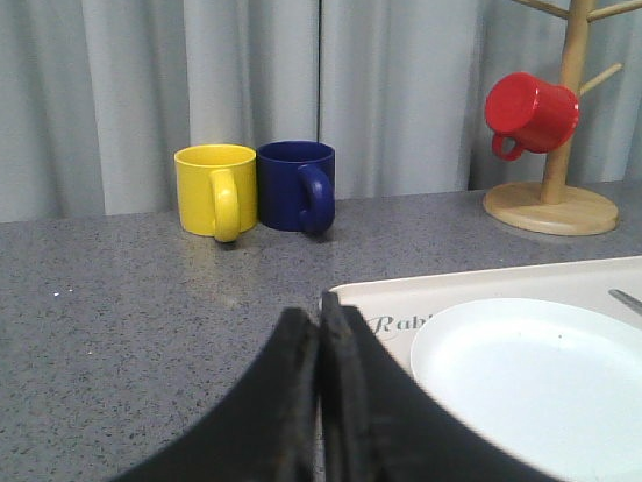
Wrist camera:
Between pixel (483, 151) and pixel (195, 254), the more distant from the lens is pixel (483, 151).
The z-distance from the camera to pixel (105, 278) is 53.4 centimetres.
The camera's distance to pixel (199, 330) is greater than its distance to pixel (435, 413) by 37.9 centimetres.
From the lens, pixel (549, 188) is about 67.0 centimetres away.
